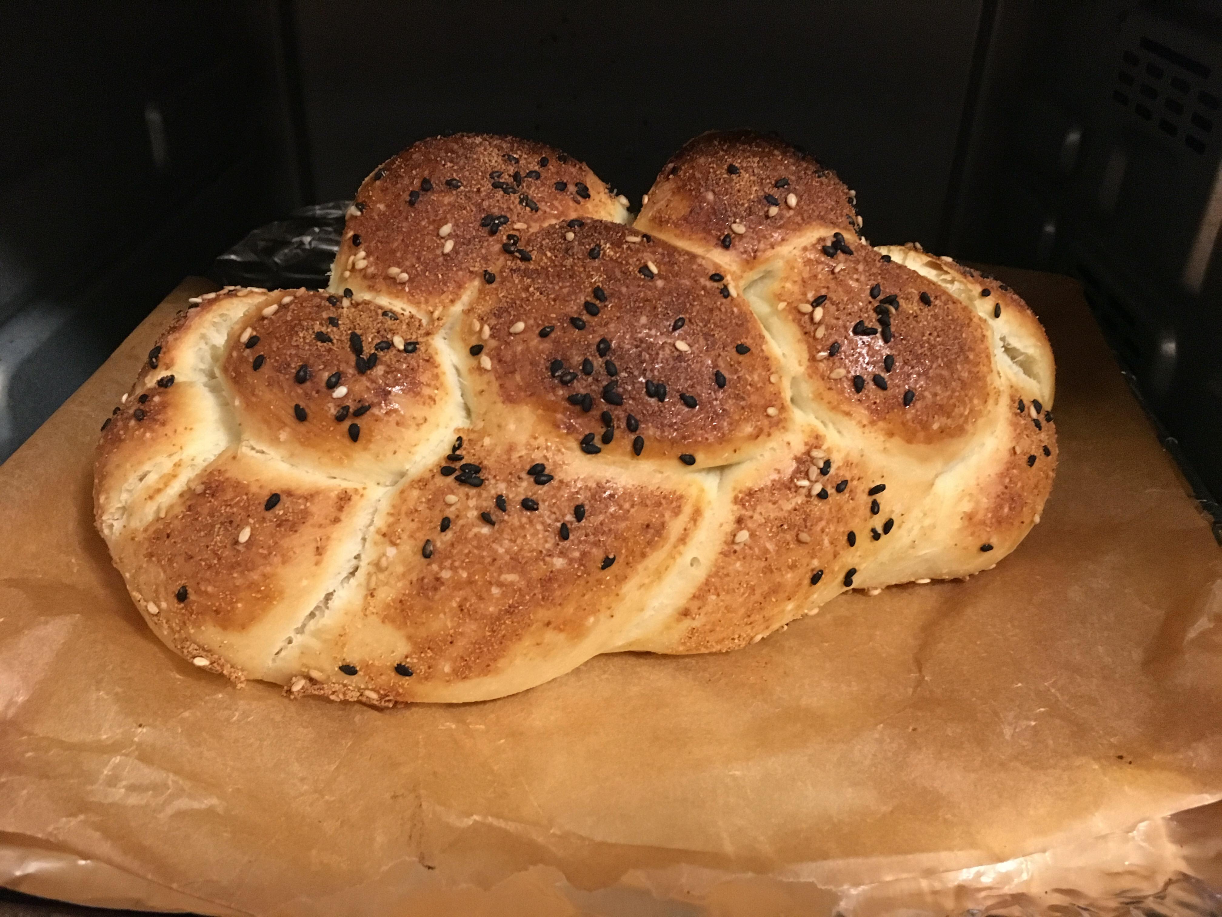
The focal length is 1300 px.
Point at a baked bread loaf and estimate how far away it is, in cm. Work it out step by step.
Location: (571, 426)
Edges: (101, 499), (1047, 352)
Apparent span = sqrt((1047 - 101)^2 + (499 - 352)^2) = 957 px
True span ≈ 24.0 cm
Depth = focal length * true span / apparent span = 1300 * 24.0 / 957 = 32.6 cm
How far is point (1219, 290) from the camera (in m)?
0.379
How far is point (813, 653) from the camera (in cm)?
34.1
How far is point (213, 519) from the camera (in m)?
0.314
